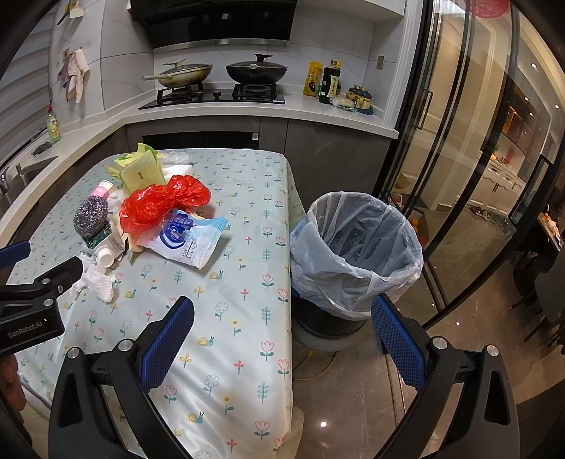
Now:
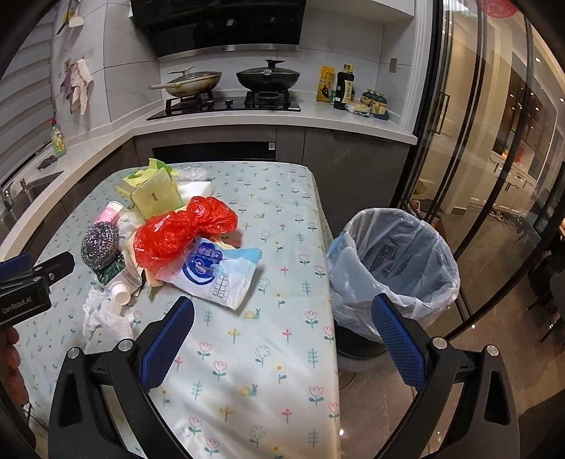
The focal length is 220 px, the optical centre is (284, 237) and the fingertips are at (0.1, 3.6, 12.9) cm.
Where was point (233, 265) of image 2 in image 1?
[202, 231]
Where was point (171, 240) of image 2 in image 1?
[151, 208]
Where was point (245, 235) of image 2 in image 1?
[218, 210]
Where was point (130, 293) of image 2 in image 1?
[114, 257]
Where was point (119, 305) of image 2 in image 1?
[103, 267]
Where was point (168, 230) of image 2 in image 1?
[149, 199]
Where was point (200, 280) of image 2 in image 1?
[174, 245]
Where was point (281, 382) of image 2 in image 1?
[235, 335]
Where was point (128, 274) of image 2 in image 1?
[113, 240]
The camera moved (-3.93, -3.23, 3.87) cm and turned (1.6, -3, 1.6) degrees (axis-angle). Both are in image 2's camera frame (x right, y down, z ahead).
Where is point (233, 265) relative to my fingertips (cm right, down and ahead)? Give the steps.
In image 1: (202, 231)
Lens distortion: small
Without the rotation = (202, 231) rotated by (-1.6, 3, -1.6) degrees = (215, 239)
Disparity in y = 239 - 265 = -26 px
Pixels from centre = 239 - 237 = 2 px
Depth = (focal length * move down - pixels from centre * move ahead) / disparity = (220 * (-3.23) - 2 * 3.87) / (-26) = (-710.6 - 7.74) / (-26) = -718.34 / (-26) = 27.6 cm
Right of the camera = (x - centre x) * depth / focal length = (233 - 284) * 27.6 / 220 = -6.4 cm
Down from the camera = (y - centre y) * depth / focal length = (265 - 237) * 27.6 / 220 = 3.5 cm
Offset = (right, down, depth) - fingertips = (-6.4, 3.5, 27.6) - (0.1, 3.6, 12.9) = (-6.5, -0.1, 14.7) cm
Between the fingers? no
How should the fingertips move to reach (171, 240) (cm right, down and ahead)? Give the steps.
In image 1: (151, 208)
Lens distortion: too large to triangulate
Depth ~ 24.7 cm
Right of the camera ~ -14.0 cm
Down from the camera ~ 0.4 cm
Offset = (right, down, depth) - fingertips = (-14.0, 0.4, 24.7) - (0.1, 3.6, 12.9) = (-14.1, -3.2, 11.8) cm
Between the fingers? no
